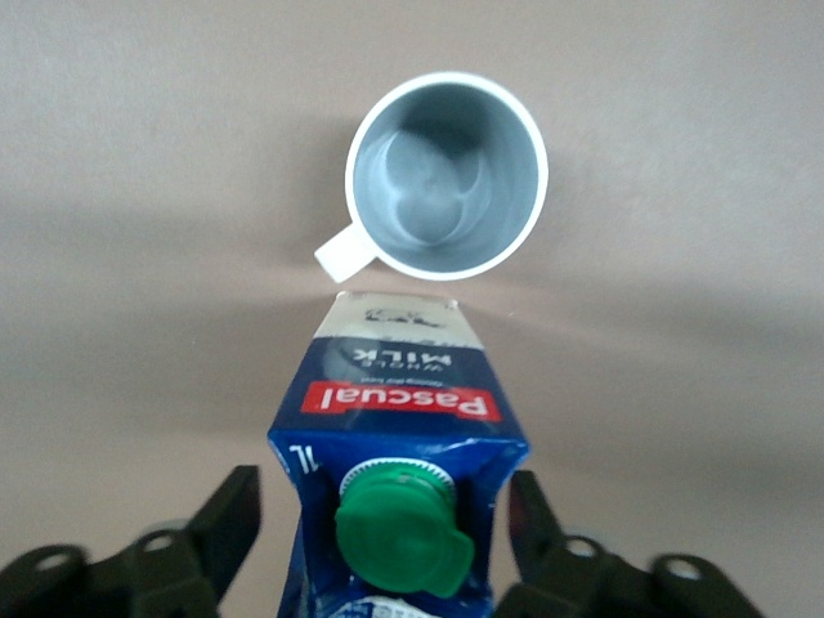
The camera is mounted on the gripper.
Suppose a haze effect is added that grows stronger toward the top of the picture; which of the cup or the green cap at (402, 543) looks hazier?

the cup

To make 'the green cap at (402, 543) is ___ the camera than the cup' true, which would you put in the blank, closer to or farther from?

closer to

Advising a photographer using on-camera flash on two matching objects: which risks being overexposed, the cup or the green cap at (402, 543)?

the green cap

